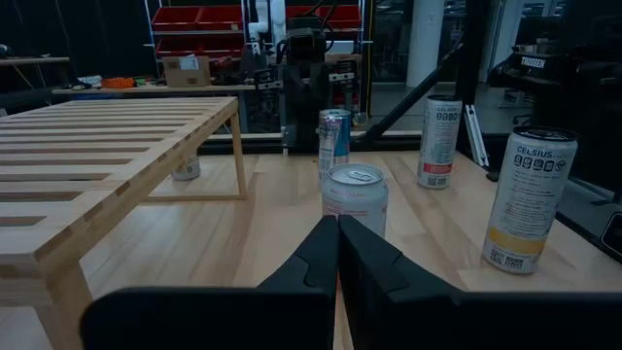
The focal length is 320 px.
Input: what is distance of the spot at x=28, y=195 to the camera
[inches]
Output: 6.4
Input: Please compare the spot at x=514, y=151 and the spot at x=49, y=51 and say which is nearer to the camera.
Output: spot at x=514, y=151
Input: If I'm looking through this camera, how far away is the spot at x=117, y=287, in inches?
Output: 13.5
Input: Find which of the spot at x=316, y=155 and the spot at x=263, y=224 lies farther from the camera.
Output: spot at x=316, y=155
